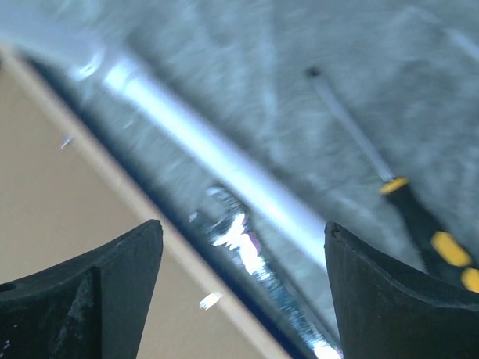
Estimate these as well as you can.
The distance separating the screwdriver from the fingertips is 13.8 centimetres.
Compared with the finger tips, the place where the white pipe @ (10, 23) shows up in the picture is higher.
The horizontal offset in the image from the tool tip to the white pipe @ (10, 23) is 13.4 centimetres to the left.
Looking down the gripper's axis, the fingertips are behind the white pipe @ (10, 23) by 11.2 centimetres.
